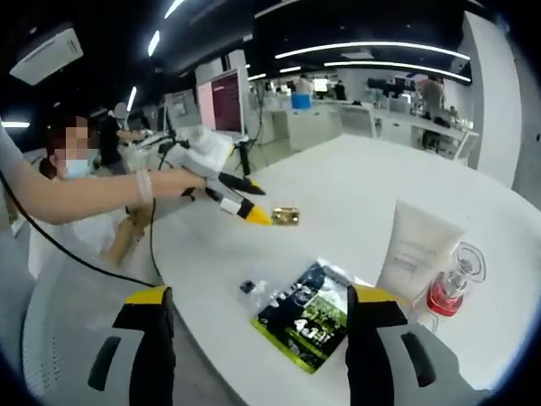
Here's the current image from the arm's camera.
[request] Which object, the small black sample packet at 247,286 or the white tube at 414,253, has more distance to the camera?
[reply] The small black sample packet
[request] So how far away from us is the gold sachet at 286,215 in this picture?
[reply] Approximately 0.445 m
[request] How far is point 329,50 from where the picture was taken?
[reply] Approximately 3.727 m
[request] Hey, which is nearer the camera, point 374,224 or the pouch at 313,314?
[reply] The pouch at 313,314
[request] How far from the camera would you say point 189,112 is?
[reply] Approximately 4.161 m
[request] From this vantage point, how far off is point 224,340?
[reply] Approximately 0.206 m
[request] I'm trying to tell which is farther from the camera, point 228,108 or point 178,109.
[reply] Point 178,109
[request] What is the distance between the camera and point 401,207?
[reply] Approximately 0.116 m
